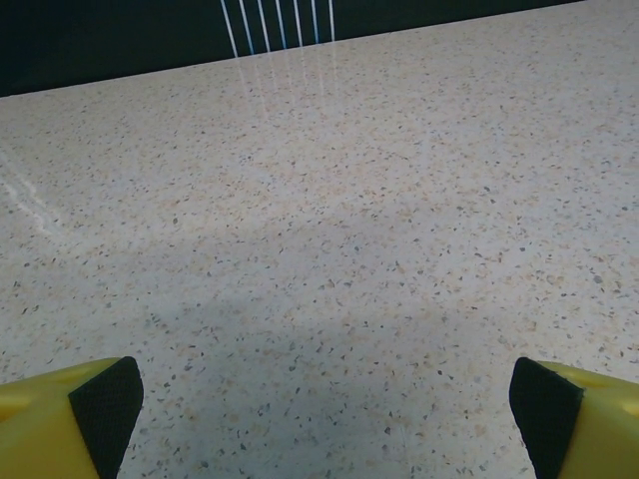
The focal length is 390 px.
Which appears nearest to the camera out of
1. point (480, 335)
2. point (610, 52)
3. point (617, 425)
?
point (617, 425)

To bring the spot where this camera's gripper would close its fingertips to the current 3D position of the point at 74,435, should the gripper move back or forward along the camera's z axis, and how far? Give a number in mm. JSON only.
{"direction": "back", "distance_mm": 22}

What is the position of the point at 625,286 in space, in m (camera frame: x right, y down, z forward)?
(0.160, 0.025, 0.200)

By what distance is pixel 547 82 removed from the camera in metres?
0.335

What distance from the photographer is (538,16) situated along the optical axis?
42.3cm

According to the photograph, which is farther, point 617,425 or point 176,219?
point 176,219

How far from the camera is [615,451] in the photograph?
62 millimetres

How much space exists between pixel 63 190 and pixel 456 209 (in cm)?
29.5

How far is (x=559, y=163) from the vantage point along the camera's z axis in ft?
0.874

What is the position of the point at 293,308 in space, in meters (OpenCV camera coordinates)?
(-0.014, 0.038, 0.212)

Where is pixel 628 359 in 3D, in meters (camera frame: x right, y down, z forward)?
(0.142, 0.055, 0.176)

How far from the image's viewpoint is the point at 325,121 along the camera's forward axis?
32.9 cm

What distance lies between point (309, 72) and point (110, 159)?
0.670 ft

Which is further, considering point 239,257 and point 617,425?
point 239,257

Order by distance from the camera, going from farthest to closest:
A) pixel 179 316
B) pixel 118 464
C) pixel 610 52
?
pixel 610 52
pixel 179 316
pixel 118 464

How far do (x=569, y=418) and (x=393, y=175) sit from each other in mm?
218

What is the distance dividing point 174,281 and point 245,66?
0.277 meters

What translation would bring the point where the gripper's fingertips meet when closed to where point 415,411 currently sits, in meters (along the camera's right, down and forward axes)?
(0.041, 0.042, 0.078)

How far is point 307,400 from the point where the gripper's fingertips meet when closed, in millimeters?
96

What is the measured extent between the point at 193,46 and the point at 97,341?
0.342m

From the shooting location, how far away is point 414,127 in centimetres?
31.1

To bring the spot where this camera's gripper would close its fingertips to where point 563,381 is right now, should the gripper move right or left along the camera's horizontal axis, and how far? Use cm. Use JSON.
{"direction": "right", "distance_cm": 4.8}

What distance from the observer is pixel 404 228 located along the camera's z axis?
0.242 metres

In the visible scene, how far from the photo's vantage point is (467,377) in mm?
179

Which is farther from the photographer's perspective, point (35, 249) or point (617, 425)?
point (35, 249)

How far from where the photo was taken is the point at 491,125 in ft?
0.993

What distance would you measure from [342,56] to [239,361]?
335 millimetres
